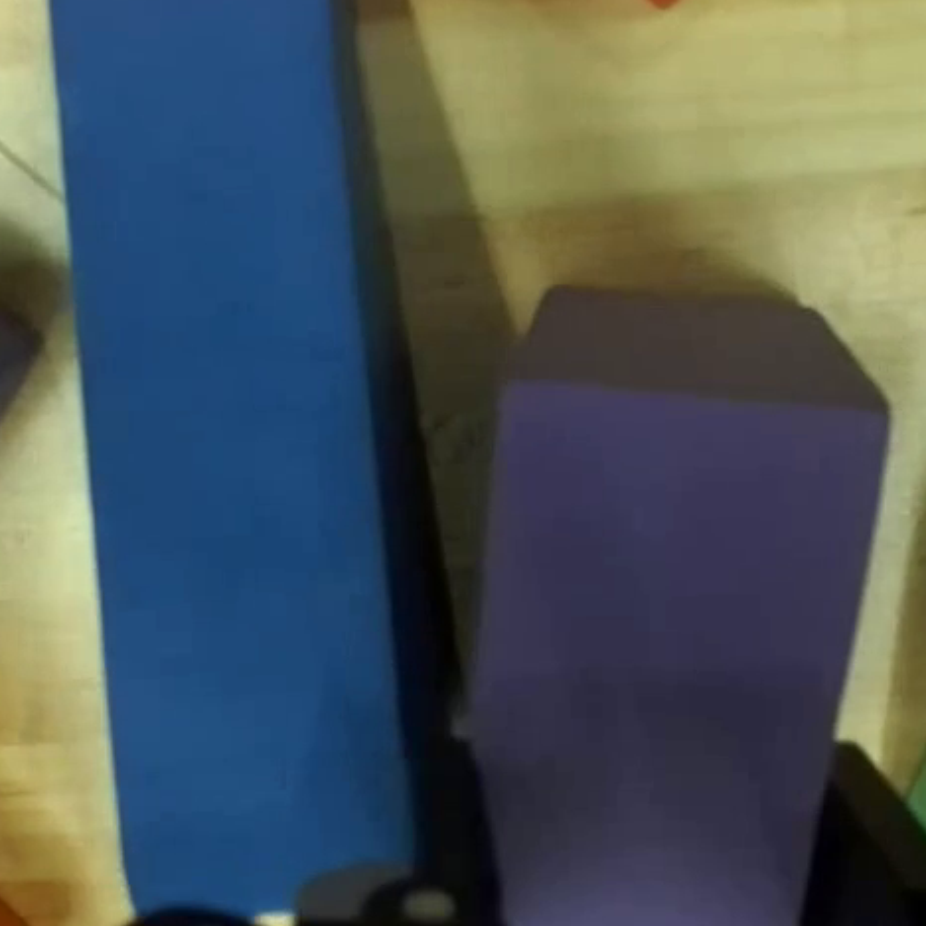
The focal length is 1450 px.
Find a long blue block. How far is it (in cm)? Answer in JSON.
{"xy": [271, 597], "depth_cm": 17.5}
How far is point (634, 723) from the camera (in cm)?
14.6
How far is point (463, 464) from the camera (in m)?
0.219
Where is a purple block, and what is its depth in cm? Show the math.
Position in the image: (692, 445)
Opposite edges: (478, 645), (840, 693)
Size in the image = √((840 − 478)² + (693 − 645)²) = 365 px
True size ≈ 3.6 cm
Distance = focal length × true size / size in the image = 1450 × 3.6 / 365 = 14.3 cm
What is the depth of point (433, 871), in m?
0.134
